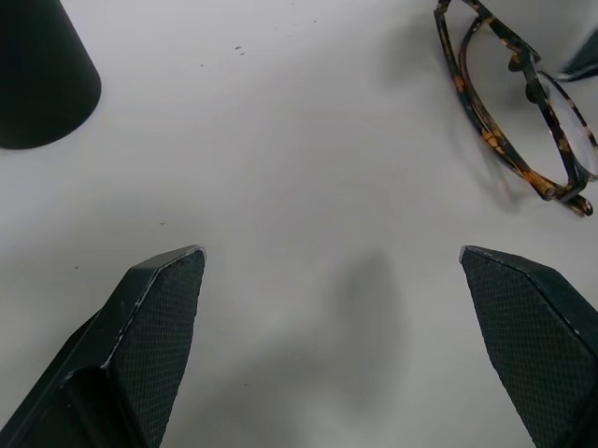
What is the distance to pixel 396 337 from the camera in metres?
0.114

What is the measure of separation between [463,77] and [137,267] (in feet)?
0.517

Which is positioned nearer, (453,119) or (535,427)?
(535,427)

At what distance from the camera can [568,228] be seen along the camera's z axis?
0.133 metres

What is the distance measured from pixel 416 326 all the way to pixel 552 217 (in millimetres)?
69

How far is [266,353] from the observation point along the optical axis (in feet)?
0.362

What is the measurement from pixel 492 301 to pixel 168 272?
0.074m

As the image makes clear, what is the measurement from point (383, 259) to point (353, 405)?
47 mm

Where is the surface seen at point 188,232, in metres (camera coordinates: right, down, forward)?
(-0.038, 0.003, 0.126)

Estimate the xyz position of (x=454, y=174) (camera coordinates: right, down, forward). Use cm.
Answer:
(6.0, -2.0, 14.4)

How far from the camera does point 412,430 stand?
101 mm

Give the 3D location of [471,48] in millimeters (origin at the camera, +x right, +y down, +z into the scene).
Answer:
(81, -84, 173)

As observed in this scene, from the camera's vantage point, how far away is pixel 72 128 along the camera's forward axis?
155 millimetres

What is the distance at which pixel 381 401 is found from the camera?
10.6 centimetres

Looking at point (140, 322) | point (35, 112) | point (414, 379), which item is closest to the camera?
point (140, 322)

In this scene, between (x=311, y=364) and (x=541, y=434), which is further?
(x=311, y=364)

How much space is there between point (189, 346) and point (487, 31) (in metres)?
0.193

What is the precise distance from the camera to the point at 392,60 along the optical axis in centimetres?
17.1

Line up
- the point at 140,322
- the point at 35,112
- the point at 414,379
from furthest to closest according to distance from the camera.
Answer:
the point at 35,112, the point at 414,379, the point at 140,322

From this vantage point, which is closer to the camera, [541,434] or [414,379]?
[541,434]

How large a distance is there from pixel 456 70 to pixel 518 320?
130 millimetres

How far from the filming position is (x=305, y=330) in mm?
115

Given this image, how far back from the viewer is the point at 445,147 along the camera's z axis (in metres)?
0.149
